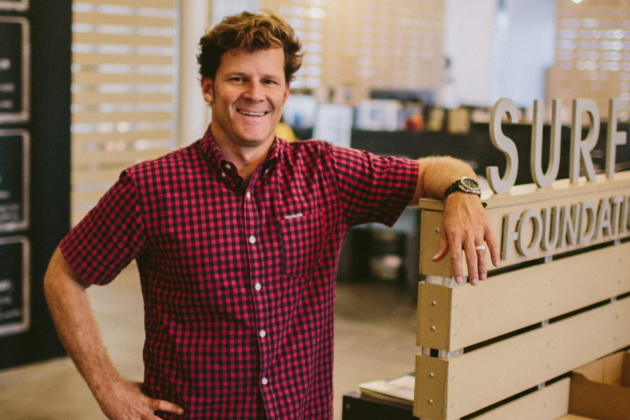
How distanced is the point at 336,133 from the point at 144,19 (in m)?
1.74

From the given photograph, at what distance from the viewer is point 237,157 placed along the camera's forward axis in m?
2.07

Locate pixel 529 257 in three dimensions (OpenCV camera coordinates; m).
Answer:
(0.48, 0.11, 2.38)

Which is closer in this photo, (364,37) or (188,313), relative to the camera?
(188,313)

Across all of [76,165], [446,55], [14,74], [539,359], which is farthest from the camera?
[446,55]

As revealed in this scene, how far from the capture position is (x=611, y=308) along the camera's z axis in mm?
2809

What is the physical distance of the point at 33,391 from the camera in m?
5.09

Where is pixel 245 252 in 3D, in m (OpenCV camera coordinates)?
(-0.13, 0.08, 2.01)

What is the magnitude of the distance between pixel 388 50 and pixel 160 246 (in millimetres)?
11807

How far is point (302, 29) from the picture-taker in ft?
39.4

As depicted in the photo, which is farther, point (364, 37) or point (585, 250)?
point (364, 37)

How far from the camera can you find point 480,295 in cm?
224

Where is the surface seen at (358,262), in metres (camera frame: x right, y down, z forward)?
(0.34, 0.42, 8.29)

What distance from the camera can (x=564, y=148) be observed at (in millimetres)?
5548

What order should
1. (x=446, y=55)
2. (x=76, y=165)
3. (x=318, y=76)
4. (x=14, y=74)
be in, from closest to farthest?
(x=14, y=74) < (x=76, y=165) < (x=318, y=76) < (x=446, y=55)

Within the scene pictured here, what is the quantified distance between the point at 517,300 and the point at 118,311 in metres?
4.86

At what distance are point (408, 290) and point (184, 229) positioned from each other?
19.5ft

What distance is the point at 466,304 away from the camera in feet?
7.20

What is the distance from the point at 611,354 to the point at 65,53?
3570 mm

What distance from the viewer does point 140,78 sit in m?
7.73

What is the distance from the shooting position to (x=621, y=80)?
14166 millimetres

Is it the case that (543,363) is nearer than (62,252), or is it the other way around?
(62,252)

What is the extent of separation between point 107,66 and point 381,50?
21.2 ft
